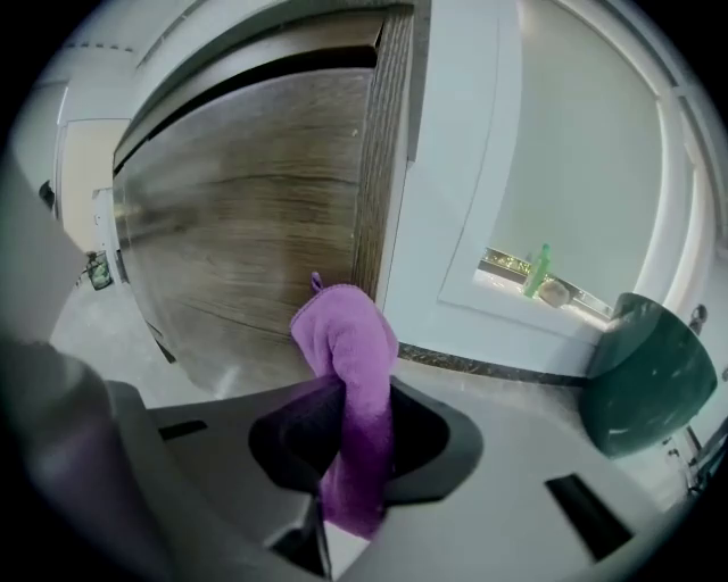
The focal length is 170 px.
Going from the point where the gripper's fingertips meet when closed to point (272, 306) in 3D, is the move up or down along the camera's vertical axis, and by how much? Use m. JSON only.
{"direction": "up", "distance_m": 0.040}

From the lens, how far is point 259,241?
0.379ft

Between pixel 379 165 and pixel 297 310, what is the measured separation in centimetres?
12.3

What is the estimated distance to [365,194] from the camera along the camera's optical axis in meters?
0.10

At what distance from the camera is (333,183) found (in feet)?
0.32

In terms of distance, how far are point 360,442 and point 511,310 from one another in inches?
29.94

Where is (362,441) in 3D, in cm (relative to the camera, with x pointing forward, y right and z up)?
(7.9, -0.2, -8.5)

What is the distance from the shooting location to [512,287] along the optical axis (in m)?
0.65

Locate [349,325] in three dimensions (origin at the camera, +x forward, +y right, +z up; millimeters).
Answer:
(101, -10, -21)

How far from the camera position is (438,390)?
0.67m

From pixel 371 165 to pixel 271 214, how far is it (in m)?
0.07

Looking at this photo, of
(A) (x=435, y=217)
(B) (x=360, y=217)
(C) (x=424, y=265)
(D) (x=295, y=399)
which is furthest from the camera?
(C) (x=424, y=265)

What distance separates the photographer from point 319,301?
0.366 ft

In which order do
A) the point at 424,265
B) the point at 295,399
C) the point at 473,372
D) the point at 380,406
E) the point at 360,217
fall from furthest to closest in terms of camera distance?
the point at 473,372
the point at 424,265
the point at 360,217
the point at 380,406
the point at 295,399

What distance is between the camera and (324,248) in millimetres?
115

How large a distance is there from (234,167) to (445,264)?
595 millimetres

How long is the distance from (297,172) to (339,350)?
115mm

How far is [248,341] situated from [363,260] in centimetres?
15.3

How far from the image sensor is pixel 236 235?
0.377ft

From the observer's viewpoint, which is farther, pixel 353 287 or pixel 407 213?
pixel 407 213

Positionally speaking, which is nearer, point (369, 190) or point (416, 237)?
point (369, 190)

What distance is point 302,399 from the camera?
6.4cm

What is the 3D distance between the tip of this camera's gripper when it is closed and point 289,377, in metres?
0.11

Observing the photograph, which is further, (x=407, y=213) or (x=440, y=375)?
(x=440, y=375)

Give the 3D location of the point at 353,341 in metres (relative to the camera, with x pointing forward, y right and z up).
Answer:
(0.097, -0.008, -0.029)

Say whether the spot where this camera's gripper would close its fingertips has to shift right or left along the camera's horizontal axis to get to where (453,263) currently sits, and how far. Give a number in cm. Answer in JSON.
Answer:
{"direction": "right", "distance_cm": 30.5}

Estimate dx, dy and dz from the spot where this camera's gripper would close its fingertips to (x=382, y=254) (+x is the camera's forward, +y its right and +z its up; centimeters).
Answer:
(0.7, 1.8, 7.8)
